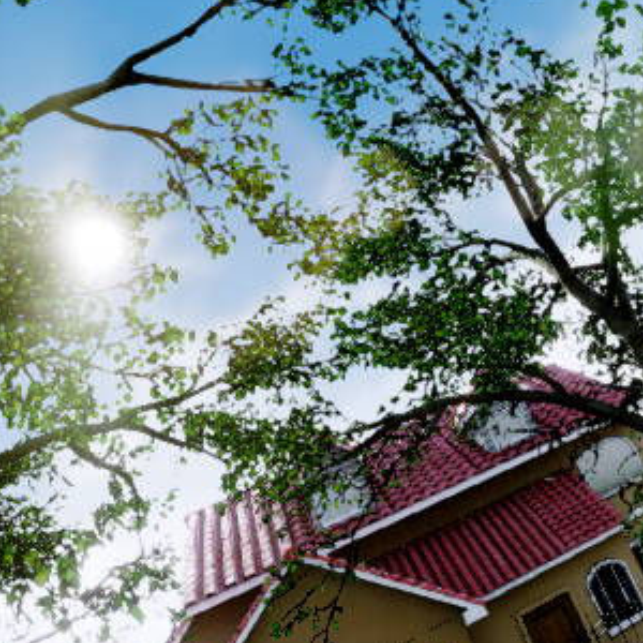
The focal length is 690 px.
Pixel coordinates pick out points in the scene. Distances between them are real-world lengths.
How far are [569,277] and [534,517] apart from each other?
37.5 feet

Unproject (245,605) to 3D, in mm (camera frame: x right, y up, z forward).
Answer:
(-1796, -7706, 22363)

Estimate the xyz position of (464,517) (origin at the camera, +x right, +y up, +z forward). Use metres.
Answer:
(4.74, -5.94, 22.90)

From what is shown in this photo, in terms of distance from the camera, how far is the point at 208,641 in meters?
22.1

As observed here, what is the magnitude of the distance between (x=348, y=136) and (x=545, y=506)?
545 inches

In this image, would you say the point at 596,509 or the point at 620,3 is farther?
the point at 596,509

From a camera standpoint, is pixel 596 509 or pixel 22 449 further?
pixel 596 509

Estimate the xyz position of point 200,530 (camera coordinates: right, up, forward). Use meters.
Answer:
(-3.73, -6.72, 26.62)

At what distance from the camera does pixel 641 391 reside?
1228 centimetres

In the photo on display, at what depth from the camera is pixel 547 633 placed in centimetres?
1988

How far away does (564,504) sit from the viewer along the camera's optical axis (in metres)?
21.8

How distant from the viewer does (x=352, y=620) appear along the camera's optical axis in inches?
649

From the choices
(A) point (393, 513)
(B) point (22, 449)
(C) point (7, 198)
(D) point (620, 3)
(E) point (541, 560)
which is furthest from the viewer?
(A) point (393, 513)

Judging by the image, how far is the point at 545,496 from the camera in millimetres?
22510

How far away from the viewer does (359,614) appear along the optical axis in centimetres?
1652

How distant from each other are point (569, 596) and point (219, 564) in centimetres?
1039

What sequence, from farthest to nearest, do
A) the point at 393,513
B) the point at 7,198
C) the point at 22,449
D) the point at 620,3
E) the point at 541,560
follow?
1. the point at 393,513
2. the point at 541,560
3. the point at 7,198
4. the point at 22,449
5. the point at 620,3

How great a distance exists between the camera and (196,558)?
24.3m

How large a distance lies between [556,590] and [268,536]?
8901mm

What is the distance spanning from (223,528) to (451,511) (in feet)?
25.3

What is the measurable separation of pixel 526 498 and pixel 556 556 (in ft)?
8.57

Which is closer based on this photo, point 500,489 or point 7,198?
point 7,198

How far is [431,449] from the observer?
2558 cm
